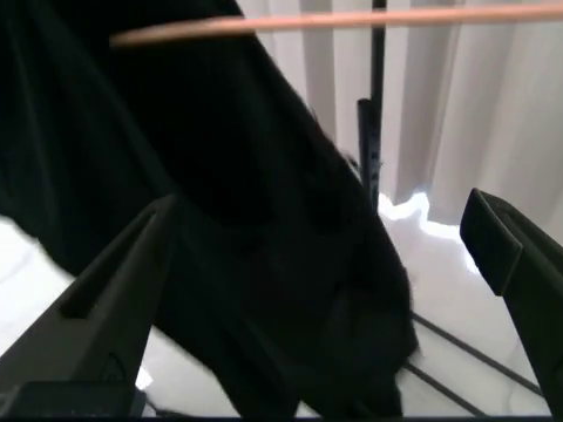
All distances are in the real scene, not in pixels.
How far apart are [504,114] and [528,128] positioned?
0.218 feet

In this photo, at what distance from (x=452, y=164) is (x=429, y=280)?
1.203ft

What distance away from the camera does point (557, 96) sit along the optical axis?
0.803 meters

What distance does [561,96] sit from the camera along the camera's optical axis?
799mm

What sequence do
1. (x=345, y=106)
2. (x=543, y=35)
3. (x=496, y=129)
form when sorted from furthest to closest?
(x=345, y=106), (x=496, y=129), (x=543, y=35)

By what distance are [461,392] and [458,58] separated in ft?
2.780

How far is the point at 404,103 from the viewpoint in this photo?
3.589 ft

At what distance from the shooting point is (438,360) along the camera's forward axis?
1.013 meters

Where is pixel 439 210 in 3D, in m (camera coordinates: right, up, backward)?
(0.528, 0.002, -1.246)

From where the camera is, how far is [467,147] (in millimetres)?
1052

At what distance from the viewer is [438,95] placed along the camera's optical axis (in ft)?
3.386

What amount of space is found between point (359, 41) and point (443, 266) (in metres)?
0.736

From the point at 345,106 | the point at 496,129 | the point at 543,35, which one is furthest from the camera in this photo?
the point at 345,106

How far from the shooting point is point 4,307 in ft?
4.608

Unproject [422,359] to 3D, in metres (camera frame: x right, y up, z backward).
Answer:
(0.390, -0.410, -1.025)

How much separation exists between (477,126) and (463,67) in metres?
0.169

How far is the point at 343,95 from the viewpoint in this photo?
4.013 ft

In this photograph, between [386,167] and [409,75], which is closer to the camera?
[409,75]

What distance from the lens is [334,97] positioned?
1253mm

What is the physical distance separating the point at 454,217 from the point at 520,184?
27.6 centimetres

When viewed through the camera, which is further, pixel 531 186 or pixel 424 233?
pixel 424 233

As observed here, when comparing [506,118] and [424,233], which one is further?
[424,233]

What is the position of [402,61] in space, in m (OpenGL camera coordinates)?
(0.329, 0.405, -1.009)
